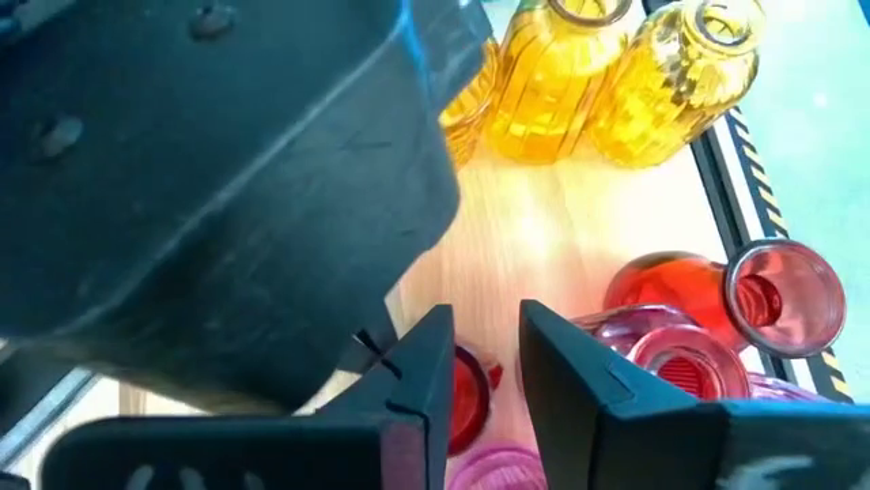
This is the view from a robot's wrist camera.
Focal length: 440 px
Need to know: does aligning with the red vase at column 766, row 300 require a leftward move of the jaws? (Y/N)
N.
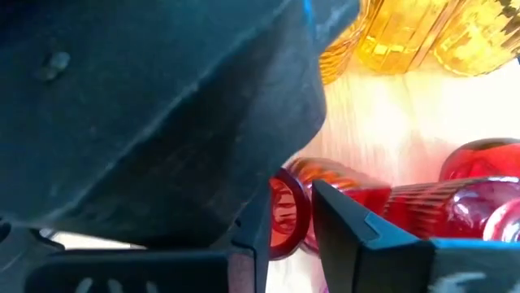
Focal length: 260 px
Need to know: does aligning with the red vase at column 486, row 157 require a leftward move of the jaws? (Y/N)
N.
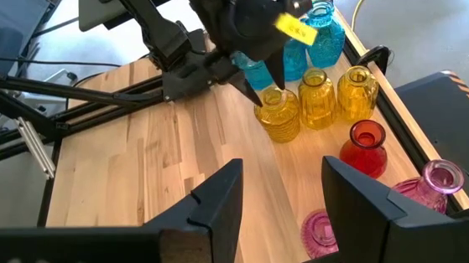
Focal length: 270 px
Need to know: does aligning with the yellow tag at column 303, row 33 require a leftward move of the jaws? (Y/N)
N.
